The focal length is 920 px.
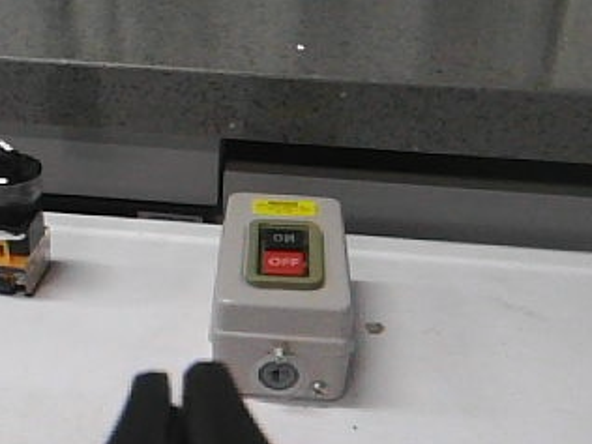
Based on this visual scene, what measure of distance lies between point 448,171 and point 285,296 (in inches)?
7.06

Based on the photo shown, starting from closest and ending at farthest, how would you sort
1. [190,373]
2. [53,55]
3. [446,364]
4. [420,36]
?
[190,373]
[446,364]
[53,55]
[420,36]

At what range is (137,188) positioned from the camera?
535 mm

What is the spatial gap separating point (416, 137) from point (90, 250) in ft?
0.610

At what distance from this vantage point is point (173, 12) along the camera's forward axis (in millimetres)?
586

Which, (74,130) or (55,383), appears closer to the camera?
(55,383)

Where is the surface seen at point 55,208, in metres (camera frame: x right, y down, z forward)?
(-0.144, -0.008, 0.542)

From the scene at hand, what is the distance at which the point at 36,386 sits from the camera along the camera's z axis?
397 millimetres

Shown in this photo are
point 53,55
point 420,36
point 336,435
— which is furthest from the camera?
point 420,36

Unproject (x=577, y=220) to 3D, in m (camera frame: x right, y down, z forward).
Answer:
(0.153, -0.002, 0.535)

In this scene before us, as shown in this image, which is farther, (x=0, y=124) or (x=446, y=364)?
(x=0, y=124)

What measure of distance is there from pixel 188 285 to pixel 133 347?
0.060 m

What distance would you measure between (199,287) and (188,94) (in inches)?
4.08

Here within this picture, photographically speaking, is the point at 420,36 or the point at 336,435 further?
the point at 420,36

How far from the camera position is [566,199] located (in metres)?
0.528

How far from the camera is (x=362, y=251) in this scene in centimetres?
52.1

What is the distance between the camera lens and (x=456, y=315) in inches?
18.64

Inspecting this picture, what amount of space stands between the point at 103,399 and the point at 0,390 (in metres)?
0.045

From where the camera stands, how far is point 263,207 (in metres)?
0.447

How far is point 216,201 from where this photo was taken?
54.2cm

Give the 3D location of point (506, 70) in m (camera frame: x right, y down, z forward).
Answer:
(0.112, -0.082, 0.513)

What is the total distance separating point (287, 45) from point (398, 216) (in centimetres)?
11.6

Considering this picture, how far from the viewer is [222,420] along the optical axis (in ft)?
0.318
